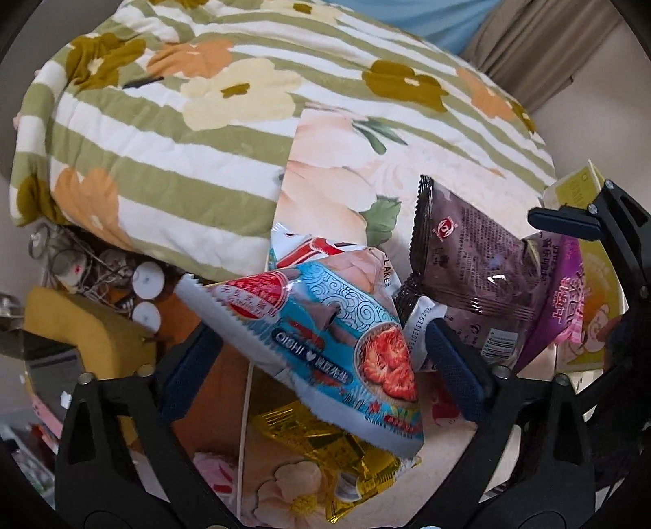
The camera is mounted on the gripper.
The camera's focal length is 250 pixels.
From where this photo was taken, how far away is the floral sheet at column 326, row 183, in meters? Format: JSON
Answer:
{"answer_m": 0.203}
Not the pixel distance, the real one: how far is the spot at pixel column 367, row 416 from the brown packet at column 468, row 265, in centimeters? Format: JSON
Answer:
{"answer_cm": 8.8}
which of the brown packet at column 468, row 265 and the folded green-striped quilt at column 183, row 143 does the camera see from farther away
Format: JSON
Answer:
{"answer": "folded green-striped quilt"}
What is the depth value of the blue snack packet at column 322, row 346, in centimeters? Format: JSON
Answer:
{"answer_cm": 9.0}
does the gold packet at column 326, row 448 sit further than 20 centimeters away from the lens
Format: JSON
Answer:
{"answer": false}
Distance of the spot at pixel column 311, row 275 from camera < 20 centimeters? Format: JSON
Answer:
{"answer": true}
